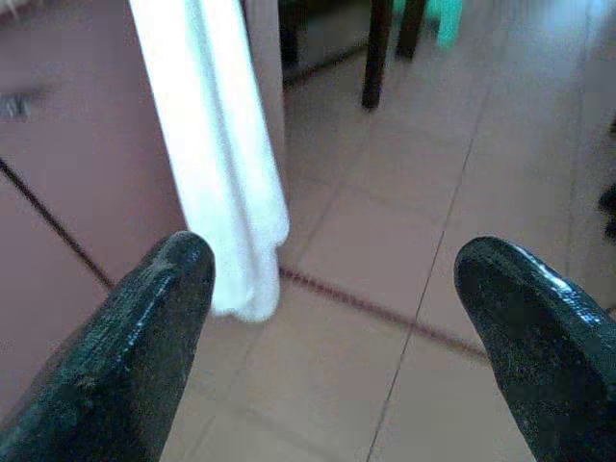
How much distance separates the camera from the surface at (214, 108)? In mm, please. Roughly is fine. 415 mm
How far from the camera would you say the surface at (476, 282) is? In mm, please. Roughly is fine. 93 mm
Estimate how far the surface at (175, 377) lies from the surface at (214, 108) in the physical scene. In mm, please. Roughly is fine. 382 mm
